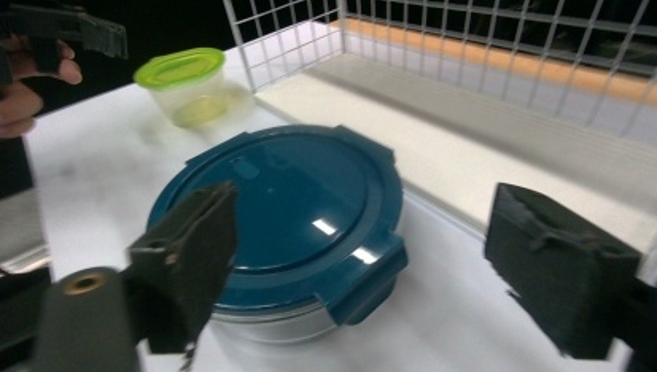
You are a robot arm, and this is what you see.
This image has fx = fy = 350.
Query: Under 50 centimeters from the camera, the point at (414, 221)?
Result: yes
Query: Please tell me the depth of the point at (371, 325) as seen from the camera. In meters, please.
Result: 0.203 meters
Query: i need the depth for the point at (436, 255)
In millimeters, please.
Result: 233 millimeters
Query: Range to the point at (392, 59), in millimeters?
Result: 467 millimeters
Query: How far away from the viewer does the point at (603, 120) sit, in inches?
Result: 12.3 inches
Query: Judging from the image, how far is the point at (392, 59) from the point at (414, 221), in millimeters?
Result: 288 millimeters
